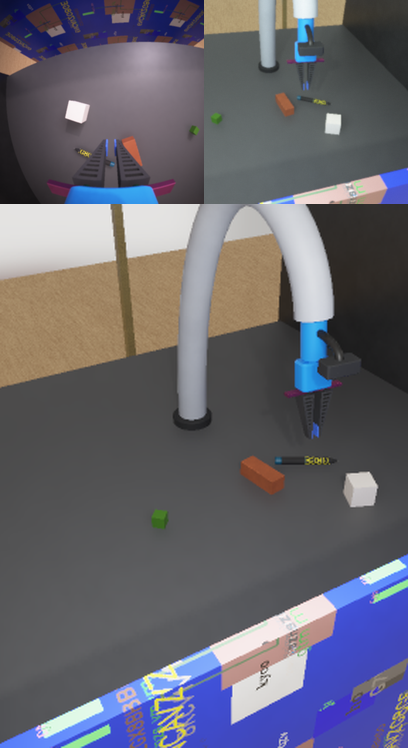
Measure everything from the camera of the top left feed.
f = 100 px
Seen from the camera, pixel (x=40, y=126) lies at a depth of thirty-one centimetres.
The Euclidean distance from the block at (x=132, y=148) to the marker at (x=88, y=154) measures thirteen centimetres.
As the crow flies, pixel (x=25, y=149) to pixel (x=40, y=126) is fifteen centimetres.
